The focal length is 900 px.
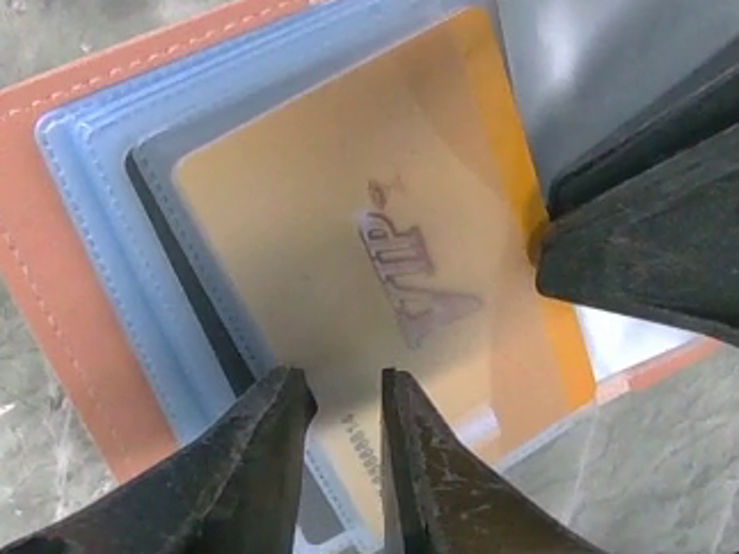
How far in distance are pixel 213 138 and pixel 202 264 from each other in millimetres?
21

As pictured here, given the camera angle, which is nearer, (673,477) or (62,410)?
(62,410)

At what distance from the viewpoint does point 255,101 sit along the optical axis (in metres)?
0.141

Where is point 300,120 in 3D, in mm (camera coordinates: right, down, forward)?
(-11, -25, 144)

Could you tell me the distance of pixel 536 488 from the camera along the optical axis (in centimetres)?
20.0

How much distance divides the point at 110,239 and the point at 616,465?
127mm

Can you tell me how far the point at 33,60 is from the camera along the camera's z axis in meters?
0.131

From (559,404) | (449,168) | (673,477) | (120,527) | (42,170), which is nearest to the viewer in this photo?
(120,527)

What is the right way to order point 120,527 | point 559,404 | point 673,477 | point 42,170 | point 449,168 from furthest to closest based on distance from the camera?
point 673,477, point 559,404, point 449,168, point 42,170, point 120,527

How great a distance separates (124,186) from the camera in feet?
0.456

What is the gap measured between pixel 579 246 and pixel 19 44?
9.2 cm

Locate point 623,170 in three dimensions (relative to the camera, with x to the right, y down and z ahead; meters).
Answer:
(0.045, -0.019, 0.158)

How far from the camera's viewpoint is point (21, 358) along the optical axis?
0.478ft

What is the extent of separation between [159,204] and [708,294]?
89 mm

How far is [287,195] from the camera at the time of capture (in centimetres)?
14.7

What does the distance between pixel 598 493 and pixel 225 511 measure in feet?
0.460

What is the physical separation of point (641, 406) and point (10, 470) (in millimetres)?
133

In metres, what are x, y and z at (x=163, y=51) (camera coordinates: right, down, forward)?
(-0.031, -0.034, 0.137)

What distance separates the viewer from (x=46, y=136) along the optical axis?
135 millimetres

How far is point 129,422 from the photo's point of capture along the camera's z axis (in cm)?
15.7

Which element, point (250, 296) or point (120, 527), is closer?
point (120, 527)

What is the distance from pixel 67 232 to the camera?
14.1 cm
